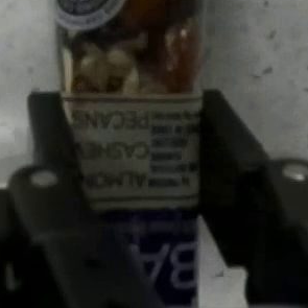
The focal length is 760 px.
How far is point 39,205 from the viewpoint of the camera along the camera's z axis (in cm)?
11.9

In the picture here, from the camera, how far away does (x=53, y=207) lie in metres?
0.118

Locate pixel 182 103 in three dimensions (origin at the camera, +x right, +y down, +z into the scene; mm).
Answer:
(5, -10, 156)

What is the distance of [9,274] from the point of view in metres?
0.126

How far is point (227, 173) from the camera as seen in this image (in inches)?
5.79

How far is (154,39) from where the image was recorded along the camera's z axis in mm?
151

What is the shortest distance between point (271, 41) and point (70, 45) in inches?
2.16

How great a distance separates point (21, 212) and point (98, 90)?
0.042 m

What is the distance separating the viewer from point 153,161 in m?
0.157

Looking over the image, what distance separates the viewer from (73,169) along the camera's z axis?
134 millimetres

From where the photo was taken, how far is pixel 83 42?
5.88 inches

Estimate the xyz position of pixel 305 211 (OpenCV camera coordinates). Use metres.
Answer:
(0.021, 0.008, 0.122)

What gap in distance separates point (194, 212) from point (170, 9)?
0.041 metres

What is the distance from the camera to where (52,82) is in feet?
0.577

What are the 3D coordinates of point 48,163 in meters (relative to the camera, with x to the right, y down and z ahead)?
(-0.018, 0.002, 0.133)

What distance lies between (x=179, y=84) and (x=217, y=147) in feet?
0.047
